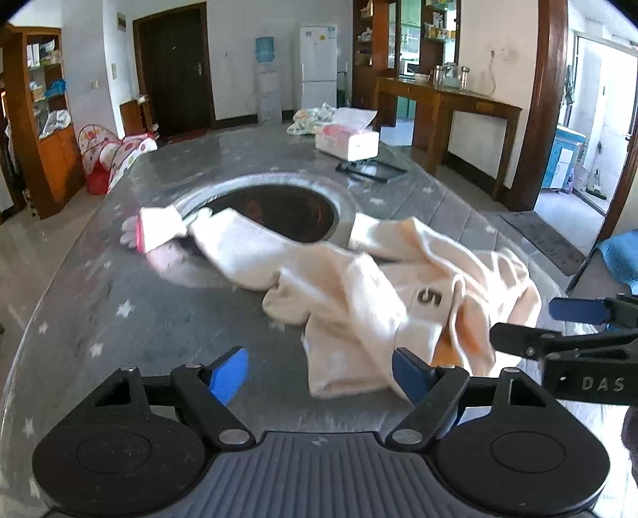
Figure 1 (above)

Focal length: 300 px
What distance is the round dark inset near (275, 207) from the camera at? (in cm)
44.0 cm.
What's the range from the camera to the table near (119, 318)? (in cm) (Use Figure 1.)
26.7 cm.
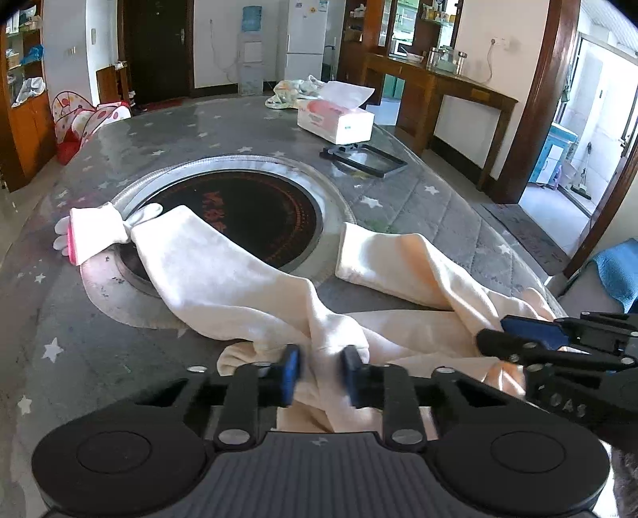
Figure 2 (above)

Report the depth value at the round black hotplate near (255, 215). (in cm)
32.1 cm.
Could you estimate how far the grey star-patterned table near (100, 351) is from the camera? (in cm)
18.3 cm.
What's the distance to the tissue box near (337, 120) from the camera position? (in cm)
43.6 cm.
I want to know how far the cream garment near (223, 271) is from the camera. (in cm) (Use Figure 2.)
25.3 cm.
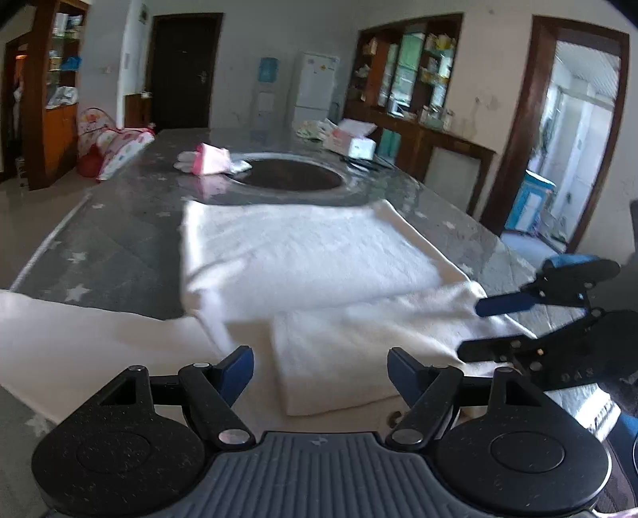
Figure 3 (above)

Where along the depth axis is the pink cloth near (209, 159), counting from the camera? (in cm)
45.7 cm.
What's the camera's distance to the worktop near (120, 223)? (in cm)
29.7 cm.
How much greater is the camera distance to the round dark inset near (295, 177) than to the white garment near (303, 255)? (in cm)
24.3 cm.
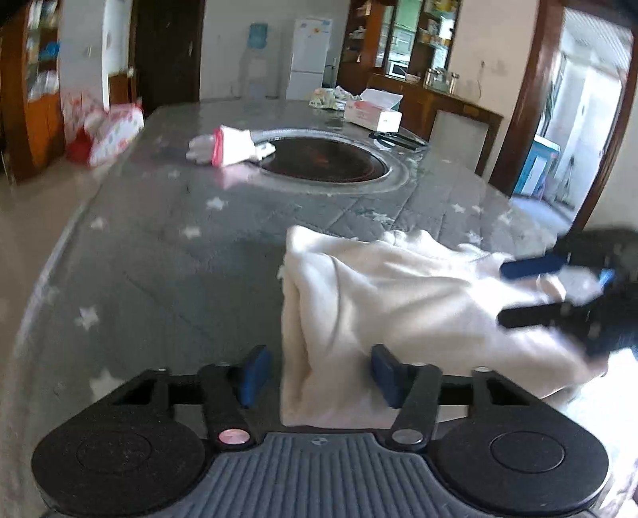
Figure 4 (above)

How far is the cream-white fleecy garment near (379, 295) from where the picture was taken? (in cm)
19.6 cm.
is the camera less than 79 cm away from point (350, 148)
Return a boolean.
True
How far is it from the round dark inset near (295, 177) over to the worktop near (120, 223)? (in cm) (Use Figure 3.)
33.1 cm.
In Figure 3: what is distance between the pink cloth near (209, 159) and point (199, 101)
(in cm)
421.9 cm.
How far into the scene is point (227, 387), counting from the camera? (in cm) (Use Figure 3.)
10.0 cm.
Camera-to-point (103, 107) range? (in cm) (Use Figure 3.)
234.1 cm.
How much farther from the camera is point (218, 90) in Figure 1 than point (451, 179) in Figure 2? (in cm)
138.1 cm.
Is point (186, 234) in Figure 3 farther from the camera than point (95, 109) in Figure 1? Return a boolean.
False
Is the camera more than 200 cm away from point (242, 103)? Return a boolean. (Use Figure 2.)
False
